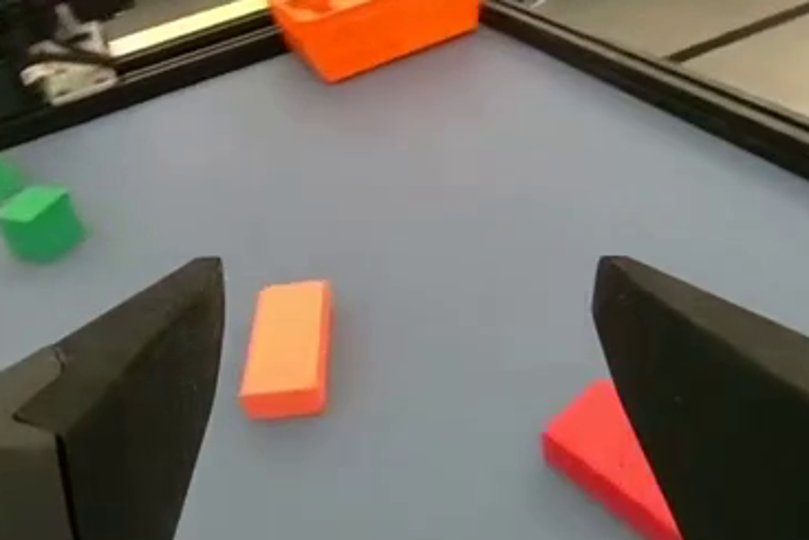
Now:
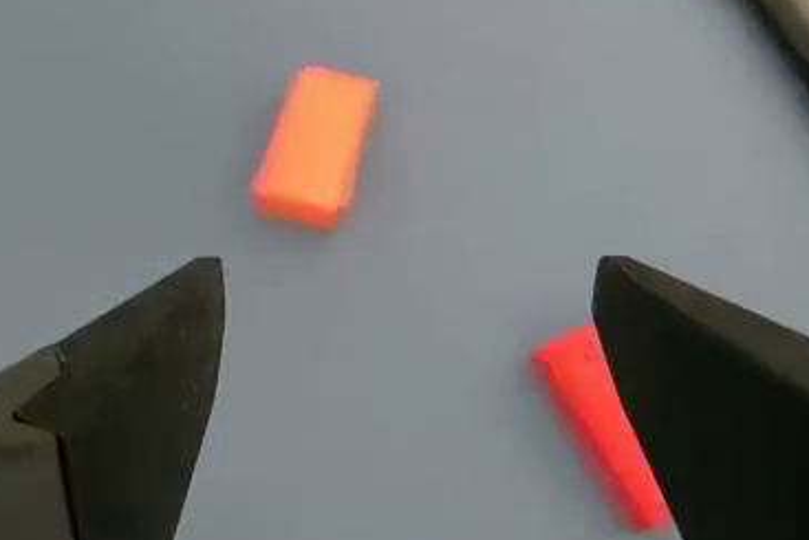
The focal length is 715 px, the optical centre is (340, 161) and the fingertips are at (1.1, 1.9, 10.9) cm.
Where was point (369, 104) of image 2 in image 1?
[324, 298]
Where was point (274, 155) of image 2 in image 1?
[250, 365]
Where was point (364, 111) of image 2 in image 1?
[321, 304]
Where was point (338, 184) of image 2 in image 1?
[314, 366]
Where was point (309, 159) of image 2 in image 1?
[280, 357]
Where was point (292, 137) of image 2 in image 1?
[261, 346]
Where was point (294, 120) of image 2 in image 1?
[260, 332]
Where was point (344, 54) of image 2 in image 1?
[300, 273]
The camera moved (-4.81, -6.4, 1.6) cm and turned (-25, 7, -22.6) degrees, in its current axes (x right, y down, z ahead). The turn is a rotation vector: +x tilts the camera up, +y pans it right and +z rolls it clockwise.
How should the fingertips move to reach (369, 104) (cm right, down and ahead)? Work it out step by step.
In image 1: (324, 298)
Lens distortion: small
With the camera's turn undone = (324, 298) rotated by (25, -7, 22.6) degrees = (246, -47)
Parallax in y = -47 − 104 = -151 px
Pixels from centre = -47 − 161 = -208 px
Depth = (focal length × move down − pixels from centre × move ahead) / parallax = (715 × (-6.4) − (-208) × 1.6) / (-151) = (-4576 − (-332.8)) / (-151) = -4243.2 / (-151) = 28.1 cm
Right of the camera = (x − centre x) × depth / focal length = (369 − 340) × 28.1 / 715 = 1.1 cm
Down from the camera = (y − centre y) × depth / focal length = (104 − 161) × 28.1 / 715 = -2.2 cm
Offset = (right, down, depth) − fingertips = (1.1, -2.2, 28.1) − (1.1, 1.9, 10.9) = (0.0, -4.1, 17.2) cm
Between the fingers? no
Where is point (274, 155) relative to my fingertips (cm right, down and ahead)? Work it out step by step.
In image 1: (250, 365)
Lens distortion: small
With the camera's turn undone = (250, 365) rotated by (25, -7, 22.6) degrees = (151, -13)
Parallax in y = -13 − 155 = -168 px
Pixels from centre = -13 − 161 = -174 px
Depth = (focal length × move down − pixels from centre × move ahead) / parallax = (715 × (-6.4) − (-174) × 1.6) / (-168) = (-4576 − (-278.4)) / (-168) = -4297.6 / (-168) = 25.6 cm
Right of the camera = (x − centre x) × depth / focal length = (274 − 340) × 25.6 / 715 = -2.4 cm
Down from the camera = (y − centre y) × depth / focal length = (155 − 161) × 25.6 / 715 = -0.2 cm
Offset = (right, down, depth) − fingertips = (-2.4, -0.2, 25.6) − (1.1, 1.9, 10.9) = (-3.5, -2.1, 14.7) cm
Between the fingers? no
